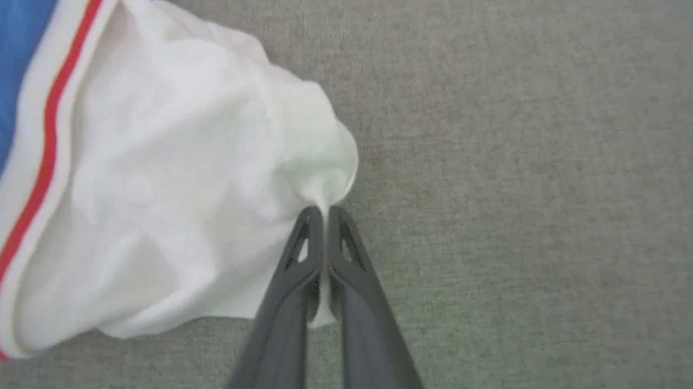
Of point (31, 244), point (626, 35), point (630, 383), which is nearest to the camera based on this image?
point (31, 244)

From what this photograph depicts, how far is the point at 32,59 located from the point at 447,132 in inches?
5.36

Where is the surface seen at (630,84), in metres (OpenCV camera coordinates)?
(0.108, -0.042, 0.132)

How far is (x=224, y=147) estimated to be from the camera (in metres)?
0.10

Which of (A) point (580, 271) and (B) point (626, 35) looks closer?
(A) point (580, 271)

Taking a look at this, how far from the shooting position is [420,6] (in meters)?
0.14

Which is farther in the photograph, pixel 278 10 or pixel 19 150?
pixel 278 10

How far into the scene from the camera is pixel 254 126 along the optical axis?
97 millimetres

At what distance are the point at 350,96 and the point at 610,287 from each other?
0.11 meters

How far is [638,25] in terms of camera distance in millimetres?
141

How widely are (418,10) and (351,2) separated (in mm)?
28

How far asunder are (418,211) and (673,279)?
83 mm

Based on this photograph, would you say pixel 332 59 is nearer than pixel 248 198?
No

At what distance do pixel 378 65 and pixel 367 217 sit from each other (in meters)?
0.06

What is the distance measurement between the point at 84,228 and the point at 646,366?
0.17 meters

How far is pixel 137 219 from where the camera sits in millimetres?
94

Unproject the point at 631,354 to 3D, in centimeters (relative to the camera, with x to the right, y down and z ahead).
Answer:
(8.6, 4.8, 10.9)

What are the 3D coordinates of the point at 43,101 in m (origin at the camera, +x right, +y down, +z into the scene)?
(-0.090, -0.027, 0.093)

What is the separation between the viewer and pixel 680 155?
12.5cm

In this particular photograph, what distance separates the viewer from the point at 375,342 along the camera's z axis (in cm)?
6.3

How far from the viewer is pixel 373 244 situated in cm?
11.5

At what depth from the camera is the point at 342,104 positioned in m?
0.13

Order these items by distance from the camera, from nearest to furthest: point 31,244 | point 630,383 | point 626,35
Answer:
point 31,244 → point 630,383 → point 626,35
